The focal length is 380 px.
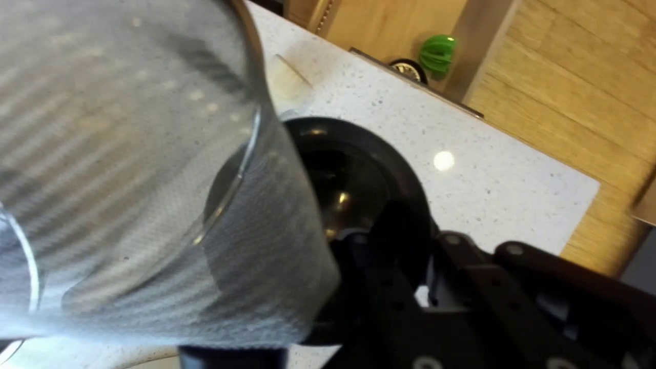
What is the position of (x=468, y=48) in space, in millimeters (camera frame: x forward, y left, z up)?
(594, -218, 217)

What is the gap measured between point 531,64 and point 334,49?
124.3 centimetres

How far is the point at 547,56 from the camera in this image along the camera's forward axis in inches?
51.23

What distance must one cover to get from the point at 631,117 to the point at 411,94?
1489mm

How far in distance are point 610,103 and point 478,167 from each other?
1.36 meters

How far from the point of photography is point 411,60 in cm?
62.6

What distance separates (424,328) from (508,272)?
48mm

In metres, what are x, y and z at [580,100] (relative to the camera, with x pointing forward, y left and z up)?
(1.354, -0.901, 0.309)

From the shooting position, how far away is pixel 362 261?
11.8 cm

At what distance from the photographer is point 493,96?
1316 millimetres

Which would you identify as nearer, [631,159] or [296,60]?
[296,60]

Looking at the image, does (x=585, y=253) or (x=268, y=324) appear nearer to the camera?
(x=268, y=324)

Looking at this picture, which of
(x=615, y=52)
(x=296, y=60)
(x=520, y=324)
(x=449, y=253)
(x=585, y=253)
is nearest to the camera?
(x=520, y=324)

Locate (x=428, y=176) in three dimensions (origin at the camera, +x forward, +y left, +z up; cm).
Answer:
(36.0, -9.4, 1.0)

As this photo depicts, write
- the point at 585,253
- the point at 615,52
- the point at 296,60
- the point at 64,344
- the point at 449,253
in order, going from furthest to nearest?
1. the point at 585,253
2. the point at 615,52
3. the point at 64,344
4. the point at 296,60
5. the point at 449,253

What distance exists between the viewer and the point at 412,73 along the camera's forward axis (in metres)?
0.61

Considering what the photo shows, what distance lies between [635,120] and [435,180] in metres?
1.48

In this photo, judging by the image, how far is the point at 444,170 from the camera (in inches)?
14.20

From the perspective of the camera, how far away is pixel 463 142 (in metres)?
0.35

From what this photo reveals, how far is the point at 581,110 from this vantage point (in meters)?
1.36

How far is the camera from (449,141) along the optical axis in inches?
13.89

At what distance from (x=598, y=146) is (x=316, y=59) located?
1.49 metres

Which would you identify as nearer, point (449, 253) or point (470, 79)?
point (449, 253)
